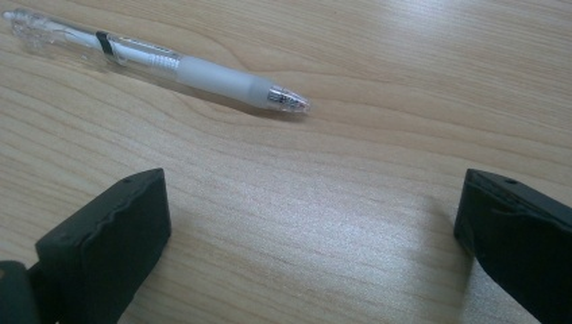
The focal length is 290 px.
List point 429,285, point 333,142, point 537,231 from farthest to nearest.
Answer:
point 333,142, point 429,285, point 537,231

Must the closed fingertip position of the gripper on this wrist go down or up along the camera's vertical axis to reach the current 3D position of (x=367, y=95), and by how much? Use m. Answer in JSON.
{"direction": "up", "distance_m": 0.034}

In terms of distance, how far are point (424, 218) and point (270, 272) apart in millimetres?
54

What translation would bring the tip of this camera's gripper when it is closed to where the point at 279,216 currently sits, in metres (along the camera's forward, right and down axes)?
(-0.013, -0.011, 0.012)

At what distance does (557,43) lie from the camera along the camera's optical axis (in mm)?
134

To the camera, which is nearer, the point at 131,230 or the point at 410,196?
the point at 131,230

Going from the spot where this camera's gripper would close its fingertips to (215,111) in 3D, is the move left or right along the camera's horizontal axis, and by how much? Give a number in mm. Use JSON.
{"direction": "left", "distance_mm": 37}

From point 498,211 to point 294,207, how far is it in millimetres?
57

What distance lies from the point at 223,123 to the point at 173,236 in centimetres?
4.6

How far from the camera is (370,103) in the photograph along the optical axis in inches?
4.71

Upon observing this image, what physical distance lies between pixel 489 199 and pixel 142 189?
0.09 metres

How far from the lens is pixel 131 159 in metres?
0.11

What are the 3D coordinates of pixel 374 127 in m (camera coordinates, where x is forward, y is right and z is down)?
(0.115, 0.035, -0.013)

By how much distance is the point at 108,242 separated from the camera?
60 millimetres

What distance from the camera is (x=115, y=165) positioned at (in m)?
0.11

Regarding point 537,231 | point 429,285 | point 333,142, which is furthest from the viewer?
point 333,142

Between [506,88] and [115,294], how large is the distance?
0.508ft

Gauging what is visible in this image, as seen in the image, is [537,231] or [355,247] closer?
[537,231]

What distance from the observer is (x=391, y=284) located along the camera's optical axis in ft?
0.30

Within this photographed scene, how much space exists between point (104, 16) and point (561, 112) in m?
0.21

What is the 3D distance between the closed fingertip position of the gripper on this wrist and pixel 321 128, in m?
0.02

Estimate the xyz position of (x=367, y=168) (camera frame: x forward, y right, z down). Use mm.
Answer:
(107, 30, 2)

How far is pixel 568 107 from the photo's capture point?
0.388ft

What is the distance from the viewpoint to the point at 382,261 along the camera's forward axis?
0.09 m

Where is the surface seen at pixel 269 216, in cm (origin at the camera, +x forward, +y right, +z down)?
(10.0, -0.6, 1.9)

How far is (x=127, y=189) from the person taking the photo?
7.1 centimetres
